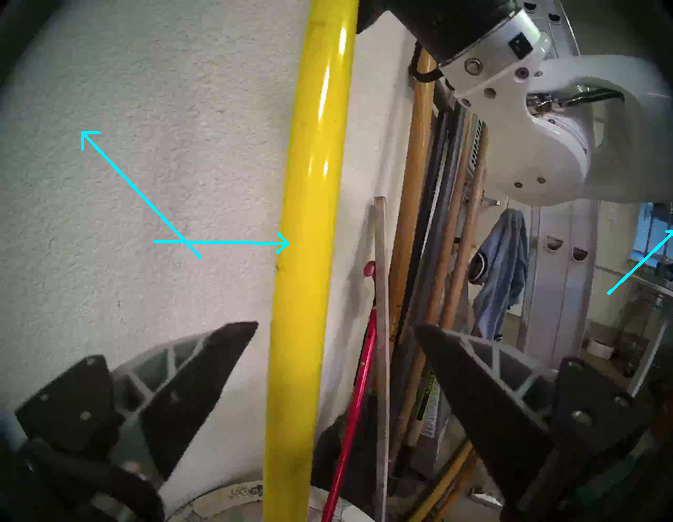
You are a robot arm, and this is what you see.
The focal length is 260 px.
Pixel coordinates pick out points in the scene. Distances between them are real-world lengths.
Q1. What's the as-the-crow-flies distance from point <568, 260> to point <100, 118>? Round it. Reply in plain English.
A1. They're about 77 centimeters apart.

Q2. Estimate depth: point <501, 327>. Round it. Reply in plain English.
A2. Maybe 101 centimeters.

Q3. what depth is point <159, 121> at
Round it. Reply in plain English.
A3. Close to 18 centimeters.

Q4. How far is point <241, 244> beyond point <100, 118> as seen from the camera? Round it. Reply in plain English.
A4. 14 centimeters more distance.

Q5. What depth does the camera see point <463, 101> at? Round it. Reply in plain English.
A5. It's roughly 17 centimeters from the lens.

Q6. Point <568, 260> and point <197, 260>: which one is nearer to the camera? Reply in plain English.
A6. Point <197, 260> is closer.

